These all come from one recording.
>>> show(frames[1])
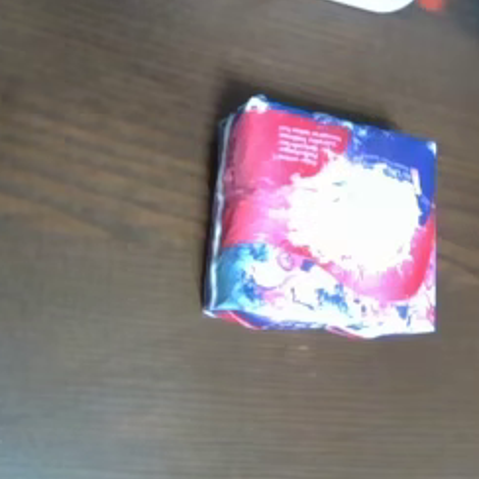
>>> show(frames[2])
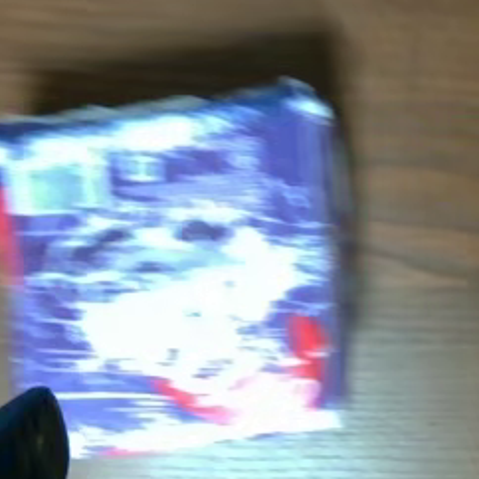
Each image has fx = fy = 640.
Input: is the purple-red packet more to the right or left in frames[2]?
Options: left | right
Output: left
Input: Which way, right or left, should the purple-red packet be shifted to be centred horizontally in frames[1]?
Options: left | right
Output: left
